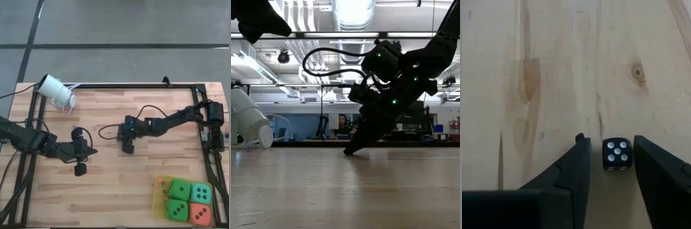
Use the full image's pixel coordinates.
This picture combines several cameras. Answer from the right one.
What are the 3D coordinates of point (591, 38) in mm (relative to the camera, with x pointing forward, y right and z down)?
(141, 11, -52)

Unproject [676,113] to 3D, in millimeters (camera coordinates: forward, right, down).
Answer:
(115, 58, -1)

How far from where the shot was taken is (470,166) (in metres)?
0.115

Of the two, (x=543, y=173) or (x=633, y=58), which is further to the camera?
(x=633, y=58)

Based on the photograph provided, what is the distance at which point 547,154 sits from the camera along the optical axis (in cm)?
11.3

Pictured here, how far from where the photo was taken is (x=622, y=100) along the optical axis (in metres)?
0.121

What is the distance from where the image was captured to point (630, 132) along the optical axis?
0.372 ft

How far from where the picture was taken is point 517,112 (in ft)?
0.408

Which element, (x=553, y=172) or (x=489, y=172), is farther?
(x=489, y=172)

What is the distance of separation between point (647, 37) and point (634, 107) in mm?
53

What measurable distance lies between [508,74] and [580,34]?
54 mm

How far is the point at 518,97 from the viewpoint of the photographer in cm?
12.8

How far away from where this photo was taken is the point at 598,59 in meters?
0.134

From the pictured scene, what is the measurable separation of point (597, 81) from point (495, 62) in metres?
0.068

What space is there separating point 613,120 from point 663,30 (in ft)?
0.251

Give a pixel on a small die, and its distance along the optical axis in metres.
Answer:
(617, 152), 0.105 metres

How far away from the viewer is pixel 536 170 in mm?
111
